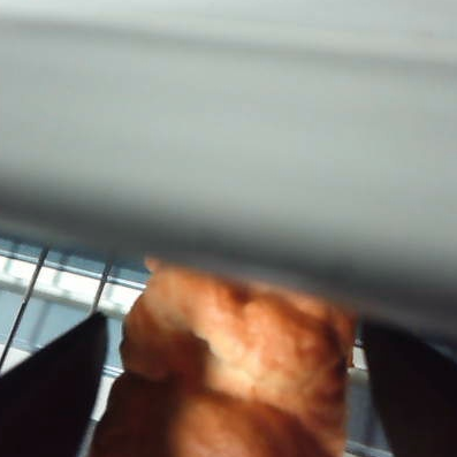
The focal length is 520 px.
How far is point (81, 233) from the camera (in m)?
0.146
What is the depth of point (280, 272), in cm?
11.9
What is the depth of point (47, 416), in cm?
9.2
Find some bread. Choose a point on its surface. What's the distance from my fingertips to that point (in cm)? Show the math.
Where the fingertips would meet: pixel (236, 327), depth ≈ 12.3 cm
Bread: pixel (229, 389), depth ≈ 9.7 cm
Forward = object depth - fingertip depth = 9.7 - 12.3 = -2.6 cm
Right of the fingertips ≈ -0.2 cm
Down from the fingertips ≈ 0.5 cm
Distance = √(forward² + right² + down²) = √((-2.6)² + (-0.2)² + 0.5²) = 2.7 cm
